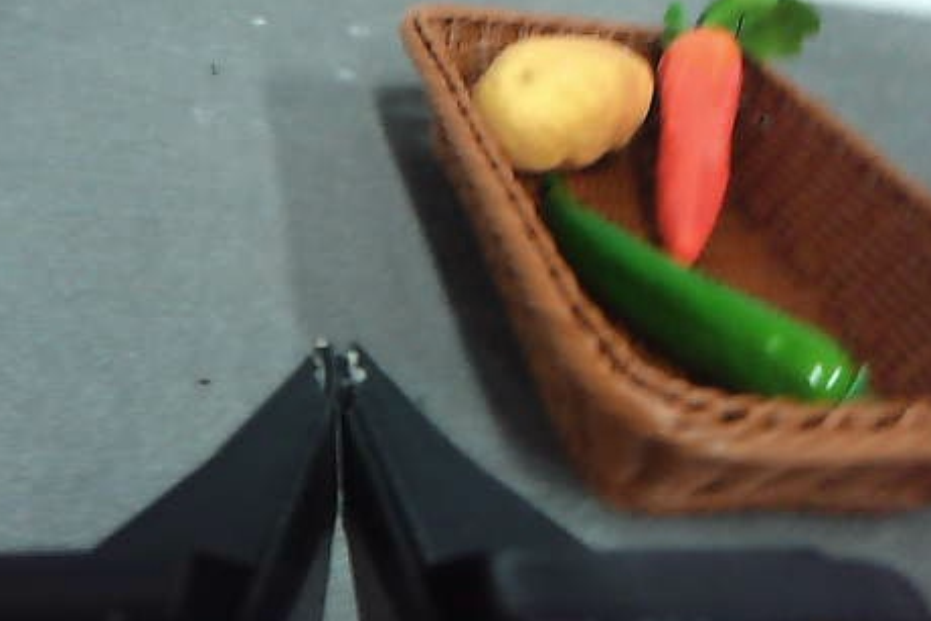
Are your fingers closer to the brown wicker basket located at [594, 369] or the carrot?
the brown wicker basket
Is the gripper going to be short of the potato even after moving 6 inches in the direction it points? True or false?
true
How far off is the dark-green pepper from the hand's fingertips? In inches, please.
~8.9 inches
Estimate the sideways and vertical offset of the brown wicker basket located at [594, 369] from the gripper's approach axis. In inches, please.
right by 2.7 inches, down by 2.4 inches
